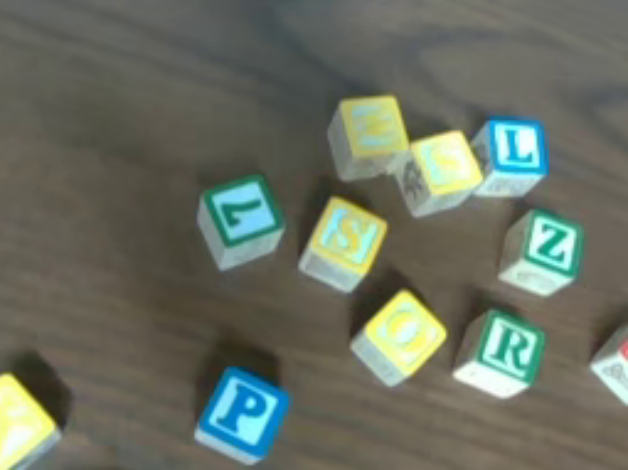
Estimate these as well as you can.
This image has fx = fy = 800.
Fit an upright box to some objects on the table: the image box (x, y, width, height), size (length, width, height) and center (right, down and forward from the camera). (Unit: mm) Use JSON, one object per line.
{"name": "yellow letter block", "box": [350, 290, 98, 96], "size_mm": [34, 31, 31], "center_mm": [38, 51, 376]}
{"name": "yellow letter block", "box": [298, 197, 89, 96], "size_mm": [34, 31, 31], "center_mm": [13, 8, 388]}
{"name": "yellow letter block", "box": [328, 96, 81, 84], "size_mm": [34, 33, 31], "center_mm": [26, -46, 411]}
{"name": "yellow letter block", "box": [399, 130, 84, 87], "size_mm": [34, 33, 31], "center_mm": [62, -29, 412]}
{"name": "blue letter block", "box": [470, 118, 79, 79], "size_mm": [37, 34, 31], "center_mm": [99, -39, 424]}

